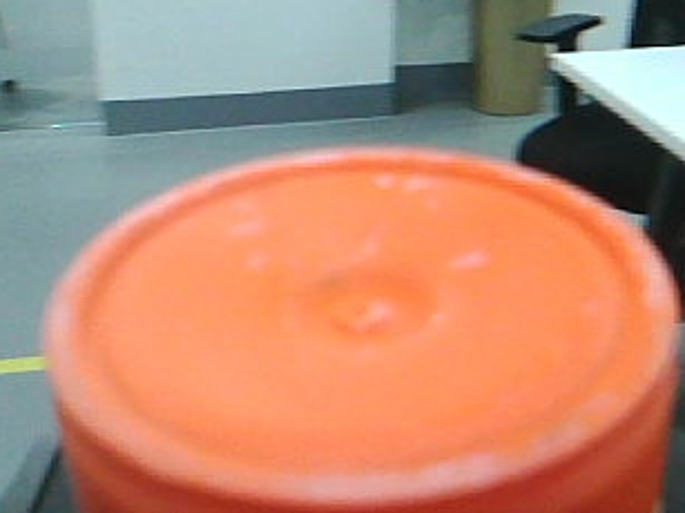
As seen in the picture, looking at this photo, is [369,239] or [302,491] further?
[369,239]

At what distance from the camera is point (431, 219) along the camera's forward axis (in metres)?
0.09

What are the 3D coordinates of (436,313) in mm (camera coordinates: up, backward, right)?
(-4, -83, 7)

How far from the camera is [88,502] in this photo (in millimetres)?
80

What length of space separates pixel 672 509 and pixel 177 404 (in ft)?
0.15

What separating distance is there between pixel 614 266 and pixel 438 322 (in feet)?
0.05

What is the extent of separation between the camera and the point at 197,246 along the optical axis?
3.57 inches

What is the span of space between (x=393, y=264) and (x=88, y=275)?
0.95 inches

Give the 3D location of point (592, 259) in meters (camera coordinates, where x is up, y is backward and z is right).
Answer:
(0.000, -0.088, 0.020)

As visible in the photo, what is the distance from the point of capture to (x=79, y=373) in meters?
0.08

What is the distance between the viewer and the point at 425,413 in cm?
7.4

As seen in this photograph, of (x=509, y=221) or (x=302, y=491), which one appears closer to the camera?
(x=302, y=491)

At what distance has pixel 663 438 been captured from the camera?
7.9 centimetres

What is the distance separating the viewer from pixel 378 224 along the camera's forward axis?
0.300 ft

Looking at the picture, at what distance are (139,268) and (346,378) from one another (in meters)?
0.02

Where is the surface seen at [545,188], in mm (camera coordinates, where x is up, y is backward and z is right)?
(6, -100, 18)

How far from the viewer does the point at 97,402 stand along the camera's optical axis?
7.7 cm

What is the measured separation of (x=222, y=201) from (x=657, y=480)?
0.04 metres

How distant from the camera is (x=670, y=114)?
132.7cm
